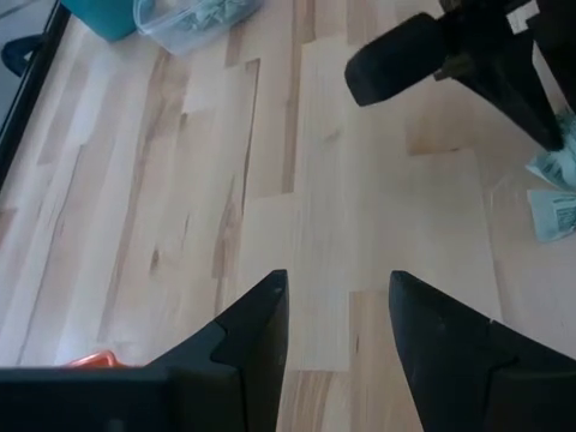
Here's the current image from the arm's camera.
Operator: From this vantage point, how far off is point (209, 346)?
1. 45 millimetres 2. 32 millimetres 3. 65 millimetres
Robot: 3
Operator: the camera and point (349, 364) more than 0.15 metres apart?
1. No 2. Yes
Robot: 2
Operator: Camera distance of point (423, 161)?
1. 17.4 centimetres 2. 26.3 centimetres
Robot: 2
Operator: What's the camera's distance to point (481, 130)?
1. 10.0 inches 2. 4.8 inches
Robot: 1
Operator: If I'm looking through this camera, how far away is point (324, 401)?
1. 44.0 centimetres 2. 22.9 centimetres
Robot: 2
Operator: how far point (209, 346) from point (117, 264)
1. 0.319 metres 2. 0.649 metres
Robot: 1
